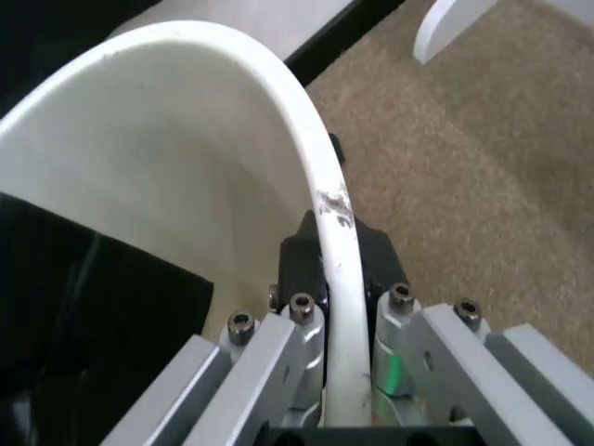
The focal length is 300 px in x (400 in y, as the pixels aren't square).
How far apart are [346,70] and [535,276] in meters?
0.341

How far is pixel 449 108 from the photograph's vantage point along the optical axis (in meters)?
0.404

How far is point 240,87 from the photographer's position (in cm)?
15.3

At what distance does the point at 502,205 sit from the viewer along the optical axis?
0.335 metres

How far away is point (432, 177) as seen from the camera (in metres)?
0.378

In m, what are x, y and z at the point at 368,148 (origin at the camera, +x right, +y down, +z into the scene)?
(0.106, -0.082, 0.425)

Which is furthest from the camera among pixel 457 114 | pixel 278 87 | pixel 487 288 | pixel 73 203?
pixel 457 114

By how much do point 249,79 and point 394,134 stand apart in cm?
32.1

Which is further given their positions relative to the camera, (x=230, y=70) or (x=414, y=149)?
(x=414, y=149)

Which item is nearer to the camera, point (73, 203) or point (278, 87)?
point (278, 87)

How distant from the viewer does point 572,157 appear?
327 mm

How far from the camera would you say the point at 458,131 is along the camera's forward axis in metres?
0.388

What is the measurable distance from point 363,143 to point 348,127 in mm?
34

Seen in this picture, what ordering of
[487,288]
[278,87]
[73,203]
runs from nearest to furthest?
[278,87] → [73,203] → [487,288]

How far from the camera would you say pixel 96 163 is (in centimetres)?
19.9

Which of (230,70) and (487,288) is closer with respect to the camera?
(230,70)

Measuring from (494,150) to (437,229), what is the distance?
0.341 ft

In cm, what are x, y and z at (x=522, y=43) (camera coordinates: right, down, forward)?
(30.8, -18.5, 40.0)

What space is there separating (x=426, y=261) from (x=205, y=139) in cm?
26.8

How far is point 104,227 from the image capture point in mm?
213

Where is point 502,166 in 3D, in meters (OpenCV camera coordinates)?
(0.246, -0.052, 0.351)

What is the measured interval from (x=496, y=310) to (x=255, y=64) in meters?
0.301

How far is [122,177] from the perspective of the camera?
21.0 cm
